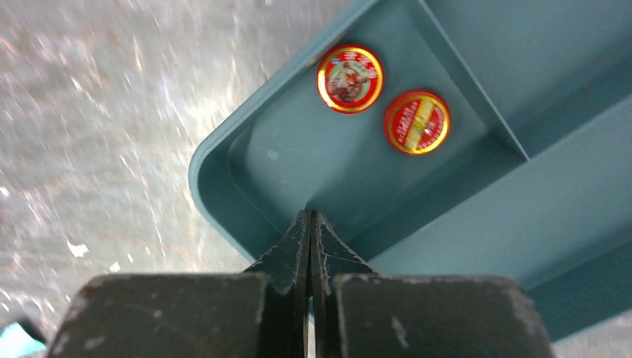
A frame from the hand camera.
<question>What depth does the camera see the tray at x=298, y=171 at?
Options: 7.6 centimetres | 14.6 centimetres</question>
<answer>14.6 centimetres</answer>
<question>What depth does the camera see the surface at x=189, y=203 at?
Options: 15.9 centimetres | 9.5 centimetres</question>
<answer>15.9 centimetres</answer>
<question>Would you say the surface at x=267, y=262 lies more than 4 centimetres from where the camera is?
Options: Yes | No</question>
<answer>Yes</answer>
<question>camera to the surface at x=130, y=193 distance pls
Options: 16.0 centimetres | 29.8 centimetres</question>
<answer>16.0 centimetres</answer>
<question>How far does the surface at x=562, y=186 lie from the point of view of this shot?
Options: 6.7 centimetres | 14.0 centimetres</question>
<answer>14.0 centimetres</answer>
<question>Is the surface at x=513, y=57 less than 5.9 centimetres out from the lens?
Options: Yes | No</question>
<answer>No</answer>
